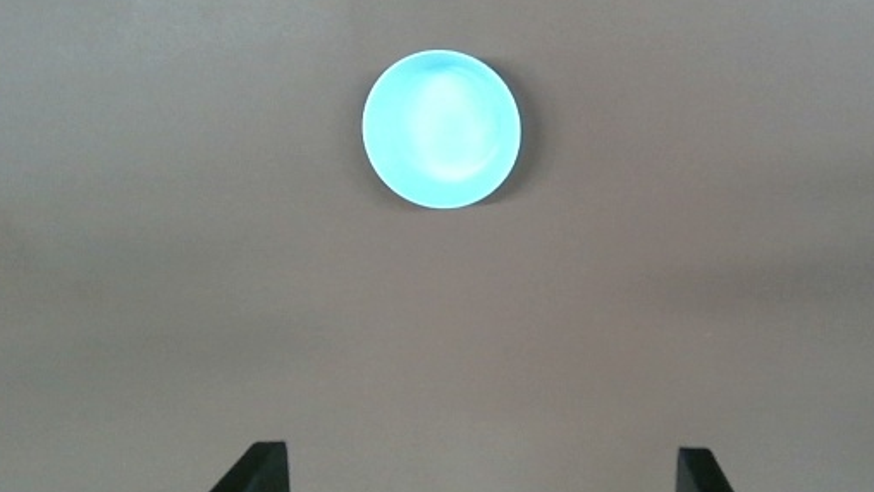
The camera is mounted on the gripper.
Q: Based on the wrist camera image, which vertical direction must the end effector shift to point directly at the blue bowl at (441,131)?
up
With 20 centimetres more along my pointing direction, would I still be short of the blue bowl at (441,131)?
yes
Left/right offset of the blue bowl at (441,131) with respect to the end effector? Use centimetres. Roughly is fine. Say it as you would aloud.
six centimetres to the left
